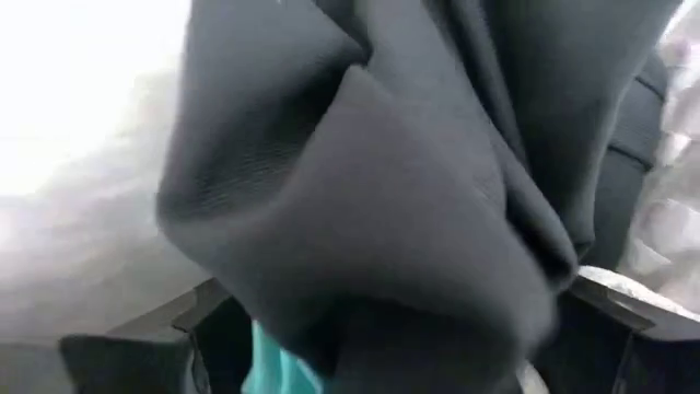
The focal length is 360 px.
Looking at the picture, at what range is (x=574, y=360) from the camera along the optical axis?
2.80 inches

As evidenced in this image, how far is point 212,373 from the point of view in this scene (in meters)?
0.07

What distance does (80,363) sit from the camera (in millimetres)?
38

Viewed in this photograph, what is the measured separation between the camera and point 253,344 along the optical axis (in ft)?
0.28

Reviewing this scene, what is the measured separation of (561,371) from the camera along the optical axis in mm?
75

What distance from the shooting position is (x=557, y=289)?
0.08 m

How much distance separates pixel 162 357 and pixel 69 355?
0.053 ft

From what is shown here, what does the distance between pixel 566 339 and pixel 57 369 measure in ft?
0.28

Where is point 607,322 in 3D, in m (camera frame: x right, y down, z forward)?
(0.045, 0.022, 0.062)

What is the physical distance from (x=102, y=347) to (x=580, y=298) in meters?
0.08

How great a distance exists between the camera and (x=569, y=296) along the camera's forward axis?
7.3 centimetres

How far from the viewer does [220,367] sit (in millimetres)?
68

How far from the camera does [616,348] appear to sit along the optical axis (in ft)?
0.20

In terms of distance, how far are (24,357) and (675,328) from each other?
0.09m

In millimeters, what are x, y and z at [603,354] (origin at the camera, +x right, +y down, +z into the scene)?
(46, 28, 64)

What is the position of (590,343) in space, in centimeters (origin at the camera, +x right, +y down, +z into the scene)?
(4.5, 2.7, 6.7)
